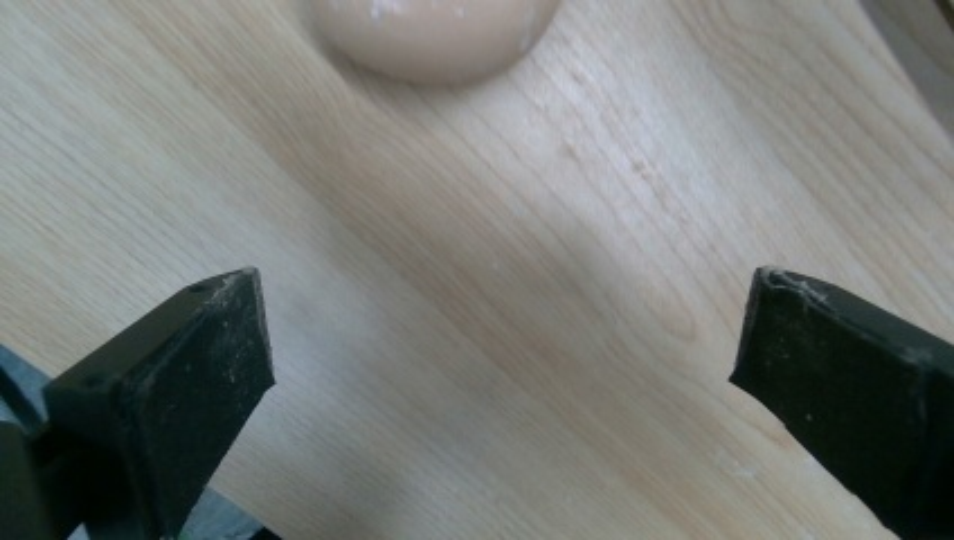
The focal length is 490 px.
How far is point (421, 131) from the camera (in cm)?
11.8
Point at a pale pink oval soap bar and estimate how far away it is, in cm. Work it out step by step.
Position in the image: (435, 41)
Endpoints: (329, 41), (534, 41)
Apparent span = 534 - 329 = 205 px
Actual span: about 4.8 cm
Depth = focal length * actual span / apparent span = 490 * 4.8 / 205 = 11.5 cm
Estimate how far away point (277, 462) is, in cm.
13.4
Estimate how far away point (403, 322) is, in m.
0.128
